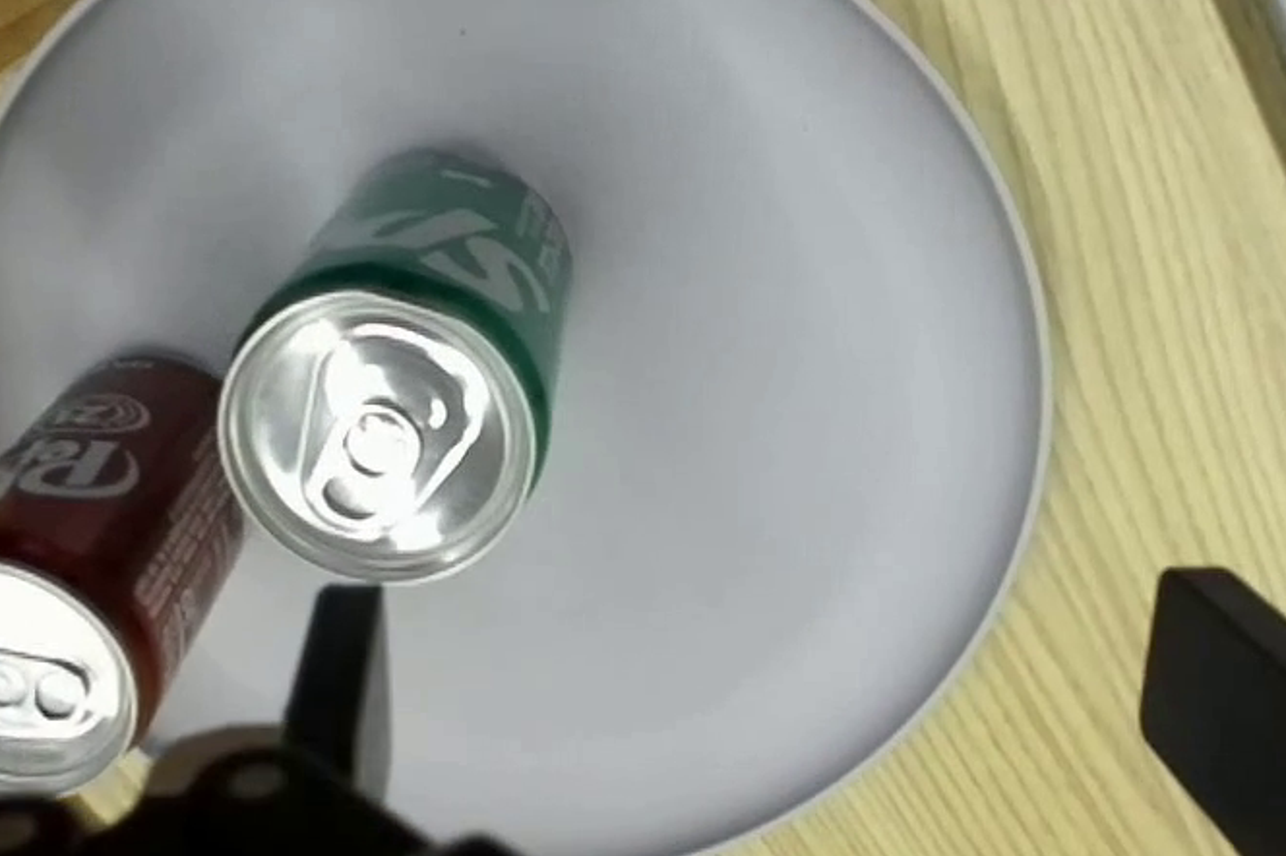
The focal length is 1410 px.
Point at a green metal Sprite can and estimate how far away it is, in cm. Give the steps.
Position in the image: (382, 423)
Edges: (289, 277), (542, 466)
Span in pixels = √((542 − 289)² + (466 − 277)²) = 316 px
Real span ≈ 5.2 cm
Depth = focal length × real span ÷ span in pixels = 1410 × 5.2 ÷ 316 = 23.2 cm
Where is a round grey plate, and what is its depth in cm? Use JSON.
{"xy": [727, 607], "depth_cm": 36.5}
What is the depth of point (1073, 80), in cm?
30.8
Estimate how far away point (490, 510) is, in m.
0.243
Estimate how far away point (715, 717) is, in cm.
37.8
